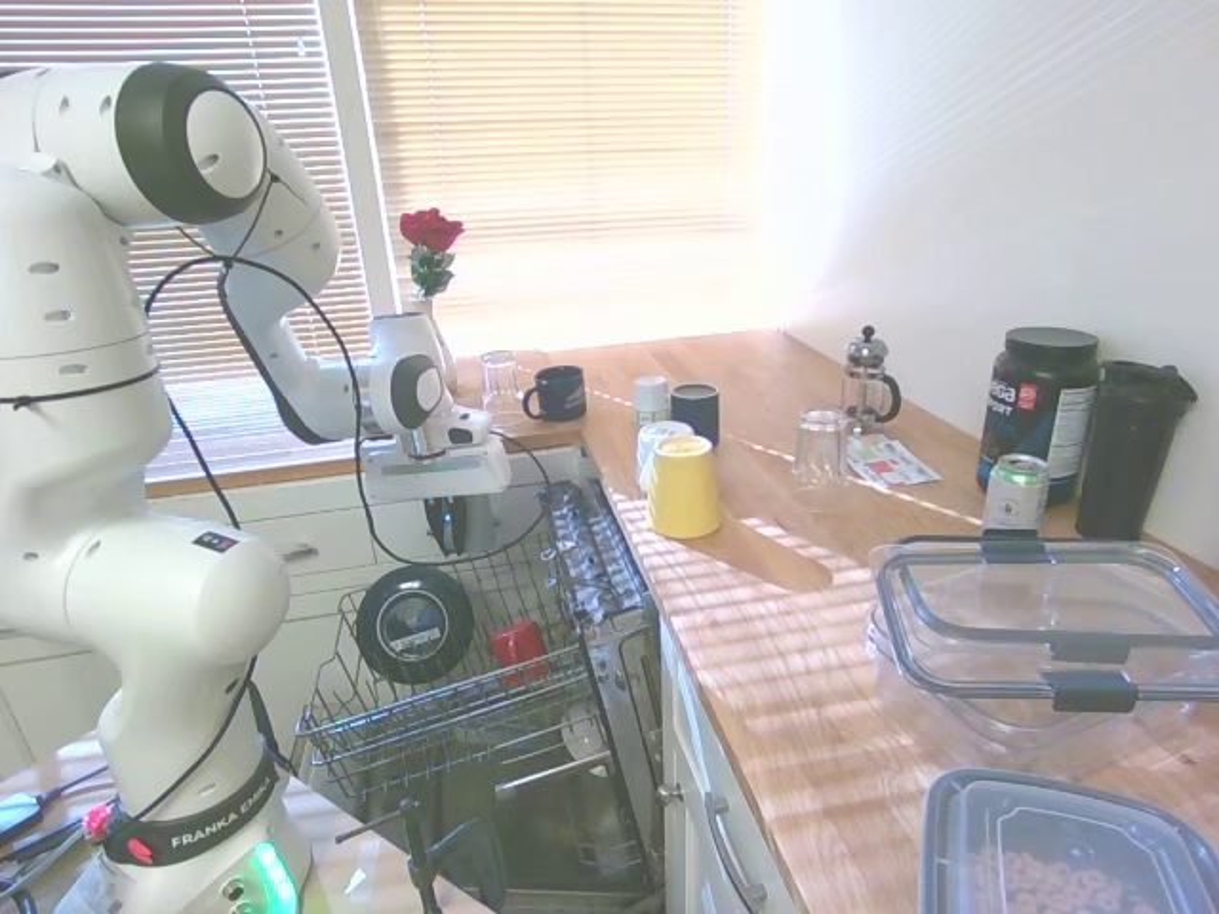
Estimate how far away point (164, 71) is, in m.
0.49
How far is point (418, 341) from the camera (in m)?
0.93
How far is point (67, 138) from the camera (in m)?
0.50
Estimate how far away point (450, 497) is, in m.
1.04
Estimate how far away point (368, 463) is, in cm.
102.6
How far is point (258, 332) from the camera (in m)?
0.78
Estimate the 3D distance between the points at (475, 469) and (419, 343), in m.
0.18
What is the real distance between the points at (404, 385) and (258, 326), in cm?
16.4
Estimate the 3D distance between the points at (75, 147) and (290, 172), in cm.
17.6
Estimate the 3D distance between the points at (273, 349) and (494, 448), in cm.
31.0
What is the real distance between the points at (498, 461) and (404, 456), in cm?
12.6
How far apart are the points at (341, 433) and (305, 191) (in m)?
0.31
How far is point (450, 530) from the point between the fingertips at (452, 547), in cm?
3.7
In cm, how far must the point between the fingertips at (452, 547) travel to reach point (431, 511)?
6.8
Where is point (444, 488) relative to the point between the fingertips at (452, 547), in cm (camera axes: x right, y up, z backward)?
0.2, 8.8, 6.0
